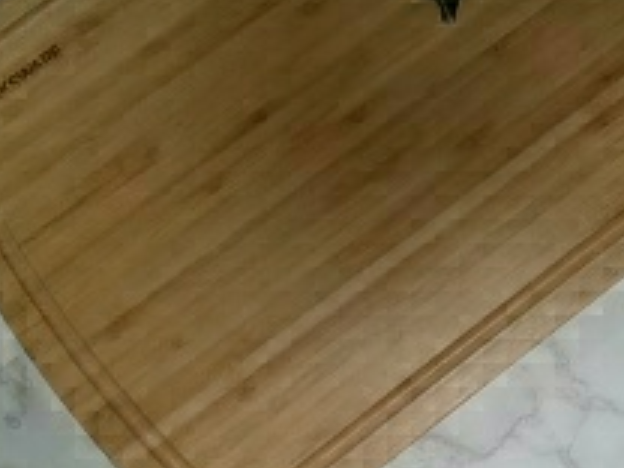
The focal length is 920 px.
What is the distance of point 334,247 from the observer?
444mm

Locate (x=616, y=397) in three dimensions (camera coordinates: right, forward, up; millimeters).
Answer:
(144, 432, -78)

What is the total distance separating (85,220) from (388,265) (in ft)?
0.48

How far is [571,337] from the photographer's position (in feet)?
1.43

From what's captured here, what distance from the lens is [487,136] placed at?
0.44 meters

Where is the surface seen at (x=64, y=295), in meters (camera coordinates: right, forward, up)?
(-0.116, 0.456, -0.029)

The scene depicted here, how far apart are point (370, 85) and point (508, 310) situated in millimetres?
128

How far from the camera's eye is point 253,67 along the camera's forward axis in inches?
18.04

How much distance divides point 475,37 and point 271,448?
21.8 centimetres

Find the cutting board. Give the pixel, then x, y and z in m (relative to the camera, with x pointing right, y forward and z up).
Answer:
(364, 226), at (0.025, 0.444, 0.004)

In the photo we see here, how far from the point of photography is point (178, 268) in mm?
452

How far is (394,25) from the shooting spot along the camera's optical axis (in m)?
0.45

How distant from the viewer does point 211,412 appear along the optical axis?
17.44 inches

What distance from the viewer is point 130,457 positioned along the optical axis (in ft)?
1.46

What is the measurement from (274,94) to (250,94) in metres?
0.01

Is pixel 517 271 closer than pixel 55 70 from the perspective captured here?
Yes
